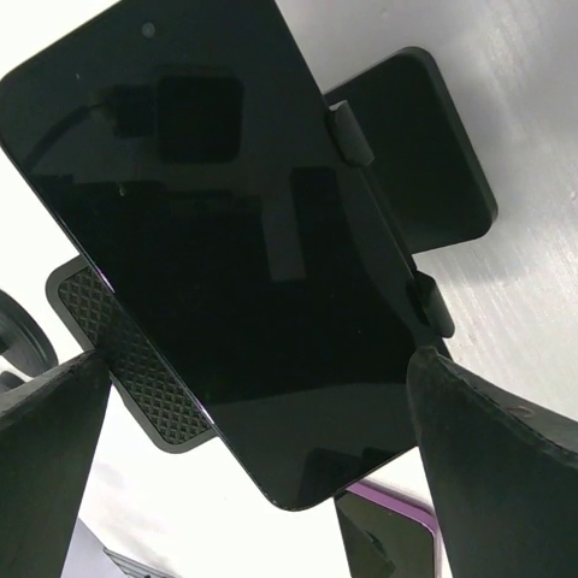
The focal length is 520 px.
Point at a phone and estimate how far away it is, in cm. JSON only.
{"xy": [160, 117], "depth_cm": 11.9}
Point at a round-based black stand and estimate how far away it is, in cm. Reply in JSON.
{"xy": [18, 342], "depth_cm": 51.1}
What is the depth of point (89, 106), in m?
0.117
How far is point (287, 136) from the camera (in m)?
0.124
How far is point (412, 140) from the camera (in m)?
0.179
